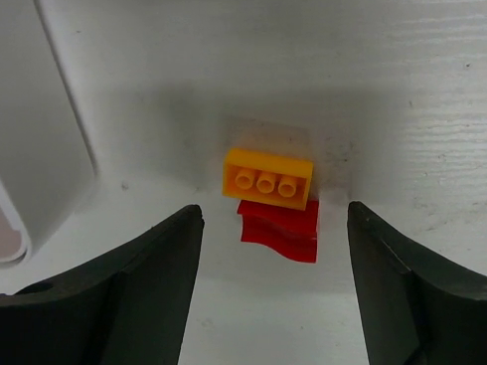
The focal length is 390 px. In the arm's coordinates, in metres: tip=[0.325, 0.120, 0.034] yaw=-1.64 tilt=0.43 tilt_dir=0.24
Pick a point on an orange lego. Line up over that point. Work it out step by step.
Orange lego: at (258, 177)
Going straight down, the gripper lands at: (274, 211)
Offset right in the image ~ -0.005 m
Offset up in the image ~ 0.014 m
Image right, in the arm's axes = (cos(yaw), sin(yaw)) = (cos(-1.64), sin(-1.64)) = (-0.069, -0.998)
Image up, in the arm's axes = (-sin(yaw), cos(yaw)) = (0.998, -0.069)
Move = offset right * image right + offset up * image up = -0.005 * (-0.069, -0.998) + 0.014 * (0.998, -0.069) = (0.014, 0.004) m
New position = tip + move = (0.325, 0.120) + (0.014, 0.004) = (0.339, 0.124) m
Distance to move = sqrt(0.014**2 + 0.004**2) = 0.015 m
Lined up already (within 0.02 m)? 0.015 < 0.02, so yes
